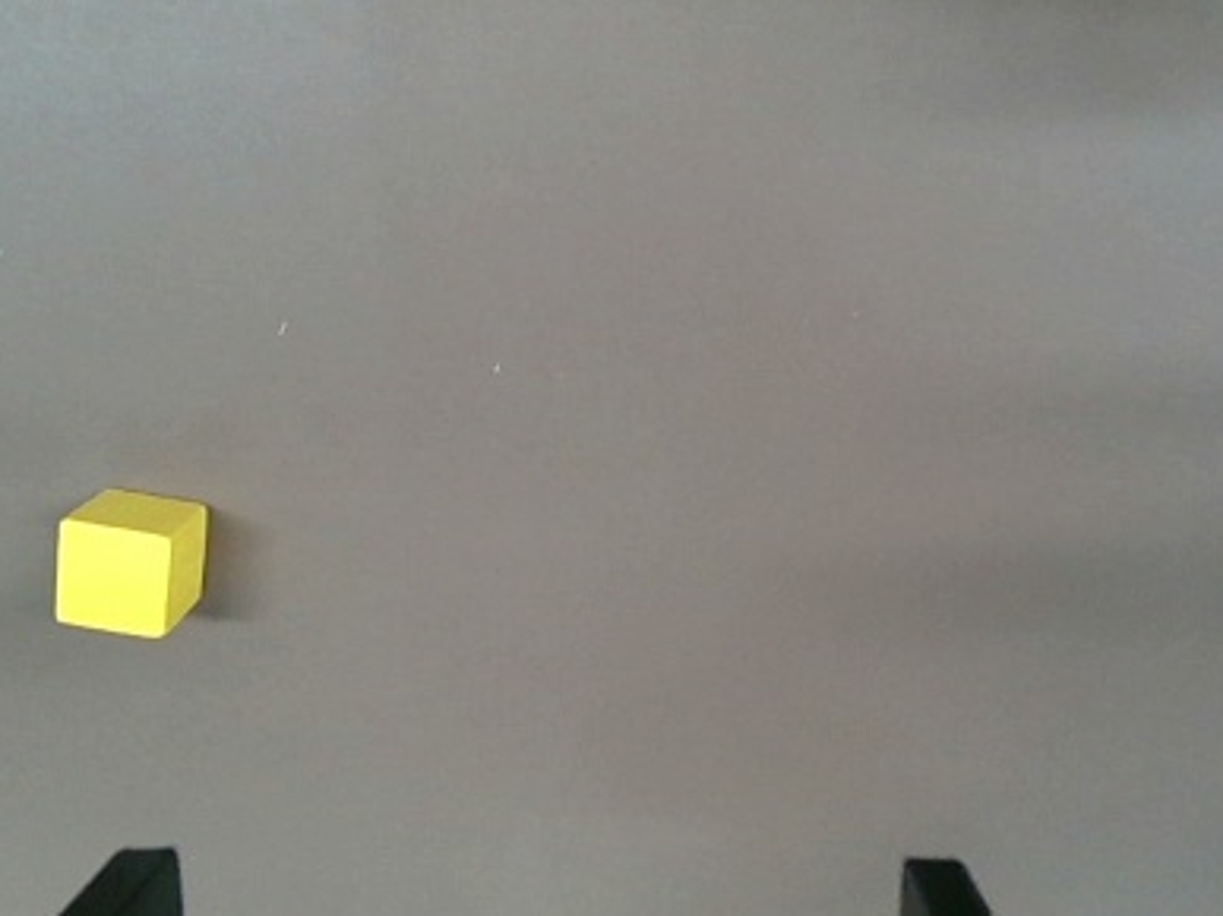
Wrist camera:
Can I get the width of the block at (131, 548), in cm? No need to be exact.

6

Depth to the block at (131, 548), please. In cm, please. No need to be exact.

53

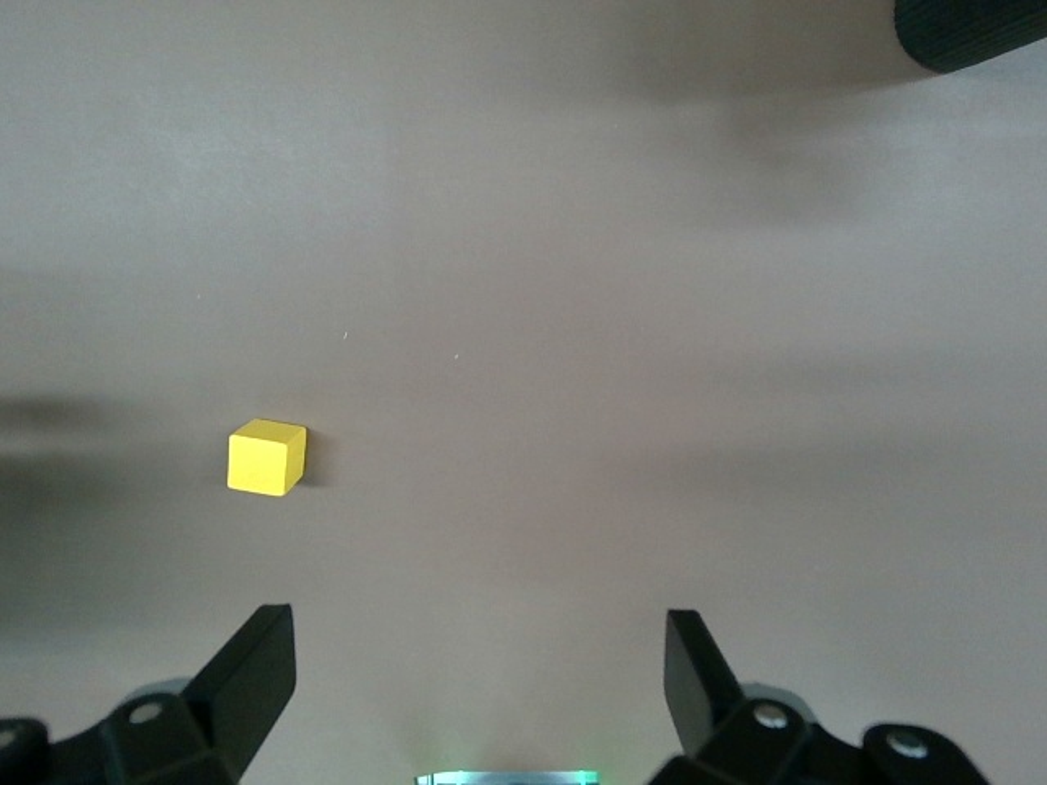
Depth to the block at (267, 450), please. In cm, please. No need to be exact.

53

